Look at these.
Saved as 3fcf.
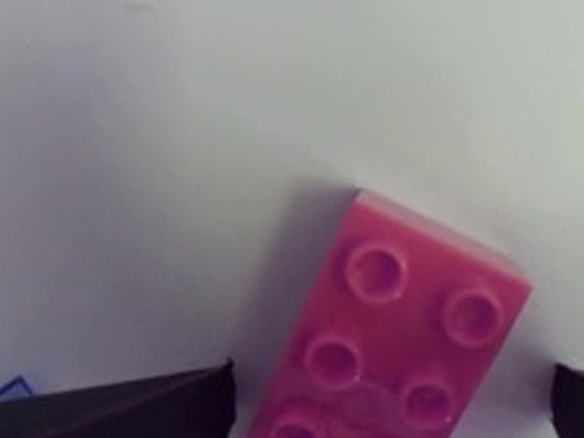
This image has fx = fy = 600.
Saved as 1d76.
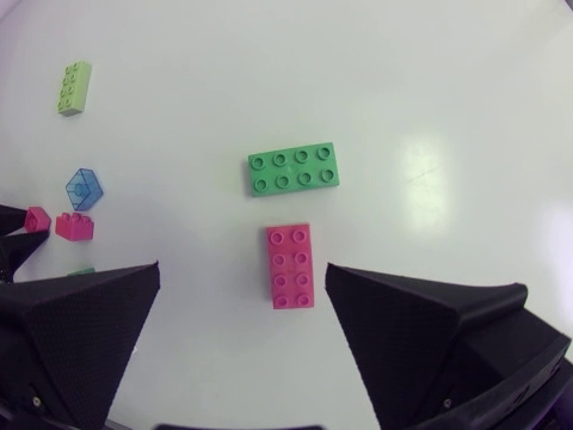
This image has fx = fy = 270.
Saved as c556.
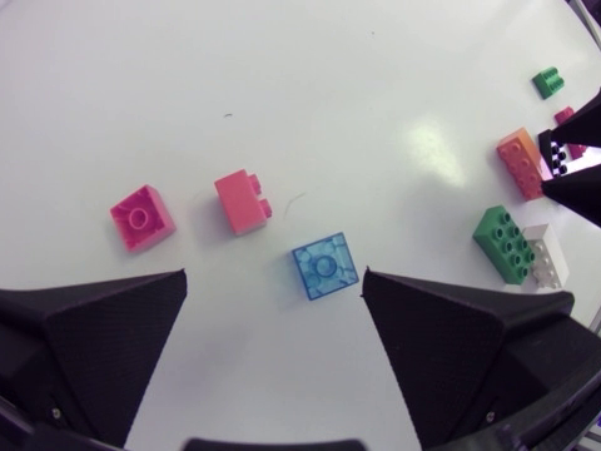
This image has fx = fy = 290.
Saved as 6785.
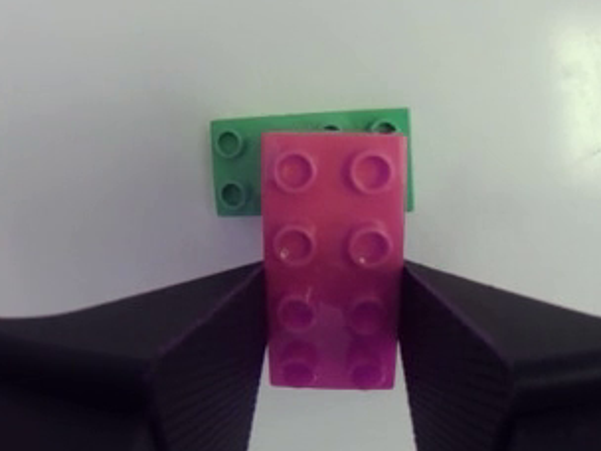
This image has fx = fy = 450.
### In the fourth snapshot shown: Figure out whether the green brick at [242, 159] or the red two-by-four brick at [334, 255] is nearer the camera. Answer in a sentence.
Out of the red two-by-four brick at [334, 255] and the green brick at [242, 159], closest to the camera is the red two-by-four brick.

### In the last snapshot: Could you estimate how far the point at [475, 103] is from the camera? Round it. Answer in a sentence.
The point at [475, 103] sits 14cm from the camera.

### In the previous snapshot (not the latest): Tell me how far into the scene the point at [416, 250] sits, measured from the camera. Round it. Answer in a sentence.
The z-distance from the camera to the point at [416, 250] is 19cm.

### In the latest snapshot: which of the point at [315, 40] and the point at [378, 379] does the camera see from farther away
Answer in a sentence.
Ranking the point at [315, 40] and the point at [378, 379] by depth, the farther comes out as the point at [315, 40].

